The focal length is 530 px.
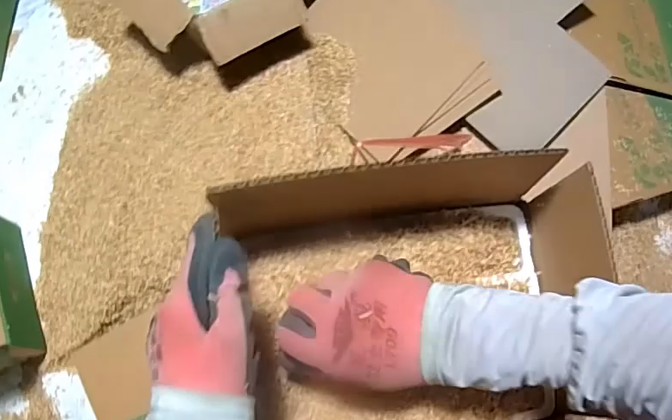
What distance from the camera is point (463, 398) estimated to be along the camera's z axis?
15.17 inches

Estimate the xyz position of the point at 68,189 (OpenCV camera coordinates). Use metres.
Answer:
(-0.361, -0.040, 0.658)

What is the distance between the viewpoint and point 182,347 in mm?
267

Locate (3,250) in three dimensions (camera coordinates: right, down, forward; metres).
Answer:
(-0.432, 0.034, 0.591)

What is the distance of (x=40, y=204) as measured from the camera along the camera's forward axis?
67.2 centimetres

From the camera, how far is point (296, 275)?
0.405 metres

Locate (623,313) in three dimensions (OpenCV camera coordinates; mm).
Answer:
(162, 53, 263)

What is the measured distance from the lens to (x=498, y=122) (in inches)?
24.01

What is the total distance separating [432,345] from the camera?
0.309 m

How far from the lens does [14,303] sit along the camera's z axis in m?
0.571

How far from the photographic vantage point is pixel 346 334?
309 mm

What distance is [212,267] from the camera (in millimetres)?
300

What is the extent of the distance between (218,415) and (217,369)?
0.081 feet
